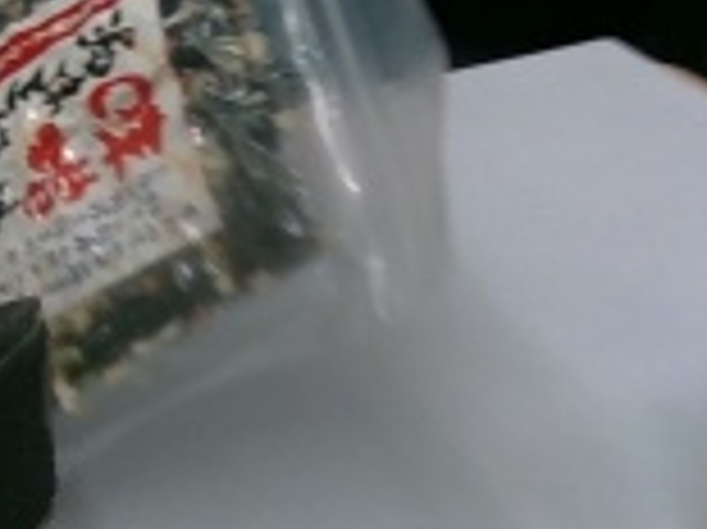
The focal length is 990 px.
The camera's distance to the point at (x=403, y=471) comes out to 356 millimeters.
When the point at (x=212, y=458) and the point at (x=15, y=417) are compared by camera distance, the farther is the point at (x=212, y=458).
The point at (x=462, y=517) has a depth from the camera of 338 millimeters.
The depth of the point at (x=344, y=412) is 380 millimeters.
